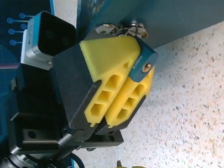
The depth at the point at [14, 35] is seven hundred fifty-three millimetres.
The point at [67, 90] appears at a camera distance of one hundred fifty-two millimetres.
Of the pair the padlock seen at [144, 66] and the point at [134, 146], the one farther out is the point at [134, 146].
